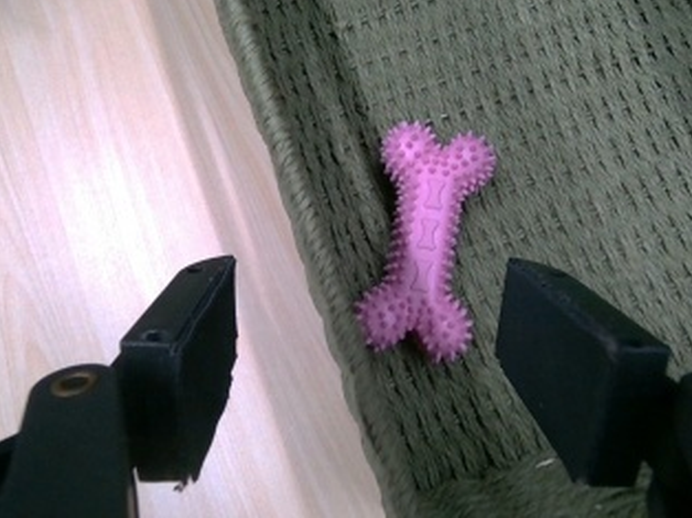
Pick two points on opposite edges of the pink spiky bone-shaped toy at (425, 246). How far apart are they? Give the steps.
Real span ~ 9.2 cm
Opposite edges: (412, 330), (441, 147)
Span in pixels = sqrt((441 - 412)**2 + (330 - 147)**2) = 185 px
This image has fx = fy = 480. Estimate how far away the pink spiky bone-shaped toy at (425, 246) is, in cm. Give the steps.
Depth = focal length * real span / span in pixels = 480 * 9.2 / 185 = 23.9 cm
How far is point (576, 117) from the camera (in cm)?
27.0
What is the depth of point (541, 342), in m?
0.086
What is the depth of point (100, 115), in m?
0.285
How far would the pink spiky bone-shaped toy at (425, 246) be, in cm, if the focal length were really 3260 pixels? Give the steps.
Depth = focal length * real span / span in pixels = 3260 * 9.2 / 185 = 162.1 cm
